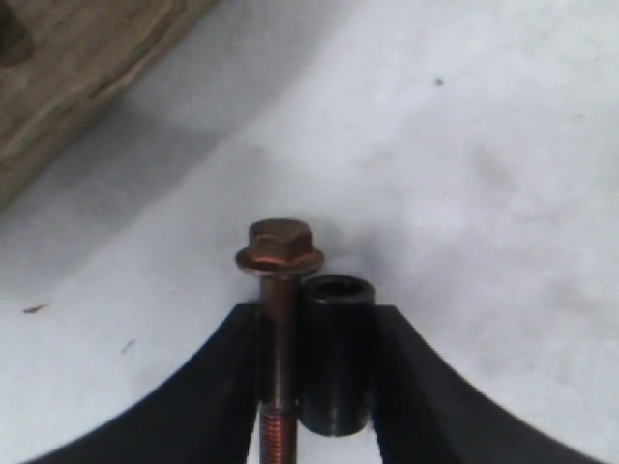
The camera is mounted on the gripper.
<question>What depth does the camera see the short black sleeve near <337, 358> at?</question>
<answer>~0.109 m</answer>
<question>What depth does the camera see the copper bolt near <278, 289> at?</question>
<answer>~0.110 m</answer>
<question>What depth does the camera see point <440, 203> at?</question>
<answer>~0.125 m</answer>
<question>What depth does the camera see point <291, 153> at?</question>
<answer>~0.118 m</answer>
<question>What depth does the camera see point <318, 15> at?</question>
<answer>~0.113 m</answer>
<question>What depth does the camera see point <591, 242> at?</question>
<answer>~0.132 m</answer>
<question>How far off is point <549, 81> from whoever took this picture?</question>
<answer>~0.123 m</answer>
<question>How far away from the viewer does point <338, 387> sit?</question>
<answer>~0.110 m</answer>
